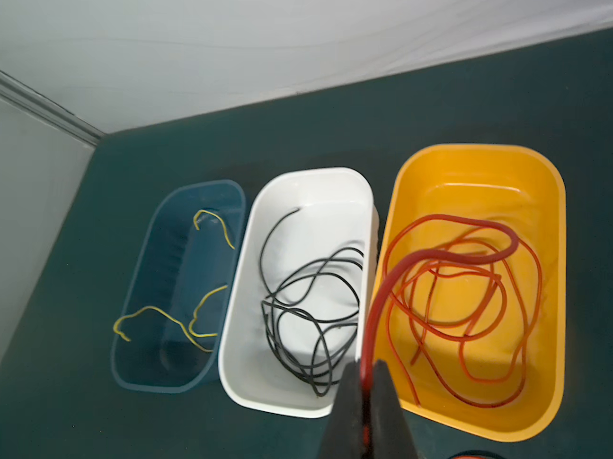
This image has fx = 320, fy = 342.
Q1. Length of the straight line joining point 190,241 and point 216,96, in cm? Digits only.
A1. 27.0

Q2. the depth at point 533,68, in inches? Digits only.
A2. 14.2

